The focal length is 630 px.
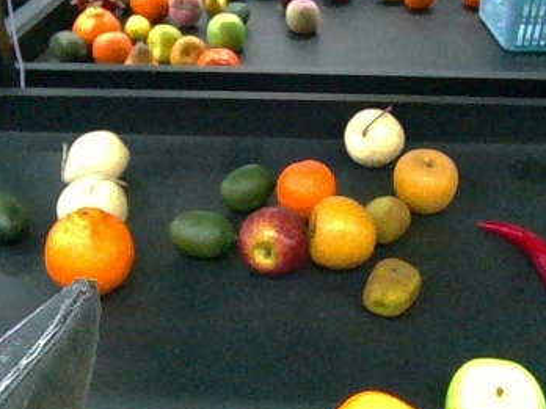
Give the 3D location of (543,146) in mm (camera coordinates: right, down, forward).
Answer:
(428, -92, 964)

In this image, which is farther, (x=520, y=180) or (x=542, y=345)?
(x=520, y=180)

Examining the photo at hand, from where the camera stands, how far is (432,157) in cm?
82.7

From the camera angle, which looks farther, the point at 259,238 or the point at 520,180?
the point at 520,180

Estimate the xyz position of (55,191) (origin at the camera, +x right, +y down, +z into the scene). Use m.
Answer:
(-0.305, -0.019, 0.891)

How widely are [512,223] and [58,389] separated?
31.49 inches

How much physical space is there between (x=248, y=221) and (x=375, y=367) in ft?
0.723

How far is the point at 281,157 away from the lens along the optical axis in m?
0.954

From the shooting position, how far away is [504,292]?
2.308 feet

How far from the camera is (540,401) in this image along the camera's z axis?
20.40 inches

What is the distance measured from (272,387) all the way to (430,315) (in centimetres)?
19.2

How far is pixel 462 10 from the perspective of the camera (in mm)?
1624

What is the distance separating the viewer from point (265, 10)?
1654mm

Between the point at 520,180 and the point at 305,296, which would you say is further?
the point at 520,180

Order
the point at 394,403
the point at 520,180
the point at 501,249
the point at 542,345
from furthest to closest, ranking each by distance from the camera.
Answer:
the point at 520,180 → the point at 501,249 → the point at 542,345 → the point at 394,403

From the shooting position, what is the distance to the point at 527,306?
0.684 meters

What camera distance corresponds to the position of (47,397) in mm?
85

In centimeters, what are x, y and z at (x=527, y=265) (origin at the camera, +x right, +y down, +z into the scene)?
(30.3, 7.3, 73.5)

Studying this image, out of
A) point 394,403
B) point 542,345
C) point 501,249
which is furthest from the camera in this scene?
point 501,249

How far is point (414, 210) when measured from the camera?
0.829 metres

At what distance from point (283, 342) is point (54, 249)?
0.264m

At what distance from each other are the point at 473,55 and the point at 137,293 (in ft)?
3.212
